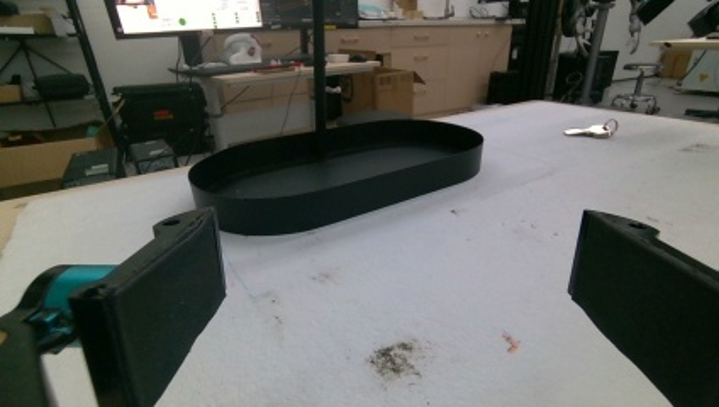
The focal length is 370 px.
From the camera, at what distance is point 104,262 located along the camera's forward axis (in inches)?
9.68

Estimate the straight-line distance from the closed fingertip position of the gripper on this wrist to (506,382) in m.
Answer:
0.094

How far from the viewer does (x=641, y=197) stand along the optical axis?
0.310m

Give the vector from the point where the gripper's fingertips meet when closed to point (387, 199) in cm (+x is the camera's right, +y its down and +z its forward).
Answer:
(1.3, -1.1, 19.1)

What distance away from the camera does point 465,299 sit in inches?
7.90

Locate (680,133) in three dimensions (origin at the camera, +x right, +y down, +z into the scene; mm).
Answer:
(430, -94, 489)

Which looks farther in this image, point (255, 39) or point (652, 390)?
point (255, 39)

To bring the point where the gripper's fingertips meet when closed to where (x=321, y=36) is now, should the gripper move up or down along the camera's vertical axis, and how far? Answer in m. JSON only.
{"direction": "up", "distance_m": 0.173}

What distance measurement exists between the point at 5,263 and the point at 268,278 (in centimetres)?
18.6

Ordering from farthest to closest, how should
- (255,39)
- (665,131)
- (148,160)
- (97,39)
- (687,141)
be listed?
(97,39)
(255,39)
(148,160)
(665,131)
(687,141)

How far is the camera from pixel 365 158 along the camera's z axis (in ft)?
1.370

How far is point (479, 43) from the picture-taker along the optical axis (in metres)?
3.157

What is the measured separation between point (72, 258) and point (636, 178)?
0.476 metres

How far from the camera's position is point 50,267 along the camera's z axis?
241 mm

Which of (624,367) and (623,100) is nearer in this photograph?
(624,367)

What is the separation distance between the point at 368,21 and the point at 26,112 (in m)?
2.323

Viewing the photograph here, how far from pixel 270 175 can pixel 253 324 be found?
0.212m

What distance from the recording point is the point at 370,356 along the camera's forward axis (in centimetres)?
16.7

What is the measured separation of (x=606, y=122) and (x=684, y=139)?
0.309 ft

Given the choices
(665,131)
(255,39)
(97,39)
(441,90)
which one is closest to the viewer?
(665,131)

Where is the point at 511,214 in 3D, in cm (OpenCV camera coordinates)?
(11.9, 0.9, 28.9)

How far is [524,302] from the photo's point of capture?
197mm

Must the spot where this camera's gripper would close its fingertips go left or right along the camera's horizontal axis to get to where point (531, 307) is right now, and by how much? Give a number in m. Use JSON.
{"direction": "right", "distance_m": 0.081}

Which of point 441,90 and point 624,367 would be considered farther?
point 441,90

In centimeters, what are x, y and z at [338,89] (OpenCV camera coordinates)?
(-12.3, -65.5, 210.3)

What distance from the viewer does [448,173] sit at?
0.333 meters

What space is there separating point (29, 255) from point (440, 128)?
40.1 cm
